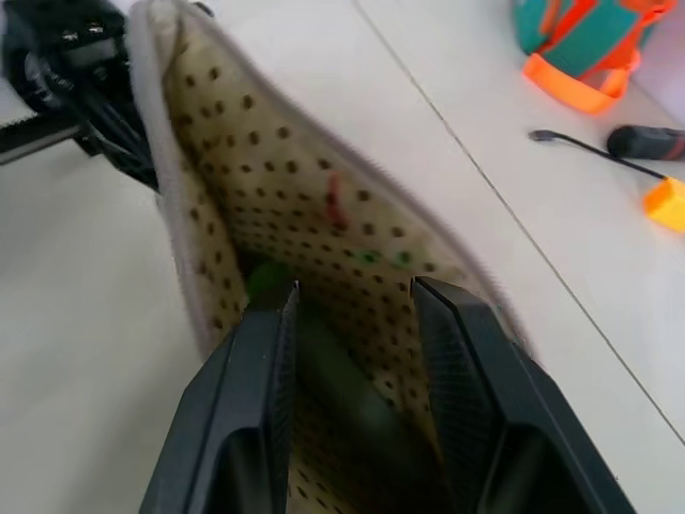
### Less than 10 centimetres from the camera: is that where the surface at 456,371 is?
yes

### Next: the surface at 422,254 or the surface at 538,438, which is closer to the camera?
the surface at 538,438

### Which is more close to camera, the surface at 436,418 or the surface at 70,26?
the surface at 436,418

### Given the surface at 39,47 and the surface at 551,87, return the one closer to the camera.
the surface at 39,47

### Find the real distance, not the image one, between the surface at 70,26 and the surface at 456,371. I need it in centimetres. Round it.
18 centimetres

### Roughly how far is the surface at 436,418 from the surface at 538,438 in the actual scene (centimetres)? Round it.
3 centimetres

